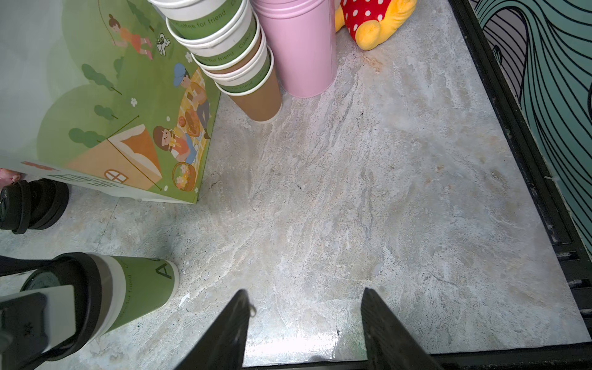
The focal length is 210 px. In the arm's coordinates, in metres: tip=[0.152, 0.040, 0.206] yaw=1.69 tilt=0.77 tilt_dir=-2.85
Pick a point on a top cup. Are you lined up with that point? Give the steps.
Top cup: at (196, 17)
Going straight down, the gripper lands at: (327, 265)
Offset right in the picture: about -0.096 m
Offset up in the picture: about 0.203 m
Picture right, in the arm's axes = (cos(yaw), sin(yaw)) = (cos(1.69), sin(1.69)) = (-0.119, 0.993)
Picture up, in the arm's axes = (-sin(yaw), cos(yaw)) = (-0.993, -0.119)
Move = offset right * picture right + offset up * picture up = -0.096 * (-0.119, 0.993) + 0.203 * (-0.993, -0.119) = (-0.190, -0.119) m
Goal = tip + move = (0.152, 0.040) + (-0.190, -0.119) = (-0.038, -0.079) m
Distance to move = sqrt((-0.190)^2 + (-0.119)^2) = 0.224 m
Lined up (within 0.02 m)? 0.224 >= 0.02, so no
